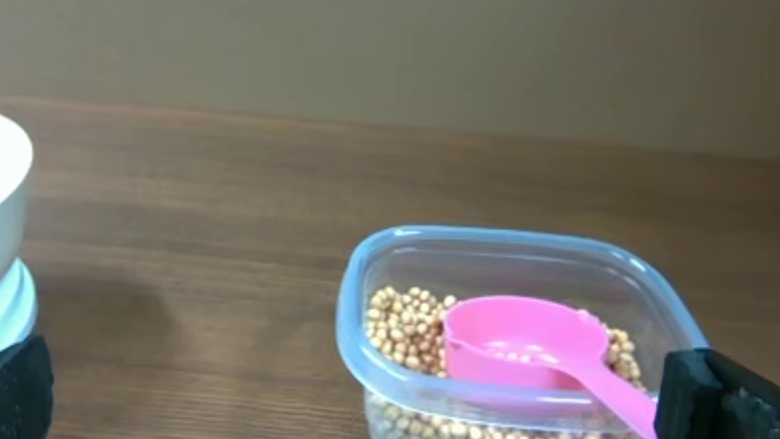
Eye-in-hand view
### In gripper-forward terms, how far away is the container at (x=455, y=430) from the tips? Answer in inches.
It's 4.7 in.

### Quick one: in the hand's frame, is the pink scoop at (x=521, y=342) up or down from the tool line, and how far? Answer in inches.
It's 6.0 in down in the gripper's frame.

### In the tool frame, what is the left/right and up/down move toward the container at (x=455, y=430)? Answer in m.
Shift 0.036 m to the right and 0.146 m down.

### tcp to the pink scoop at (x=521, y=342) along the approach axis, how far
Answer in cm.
Still 17.8 cm.

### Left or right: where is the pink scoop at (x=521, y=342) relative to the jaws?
Pretty sure it's right.

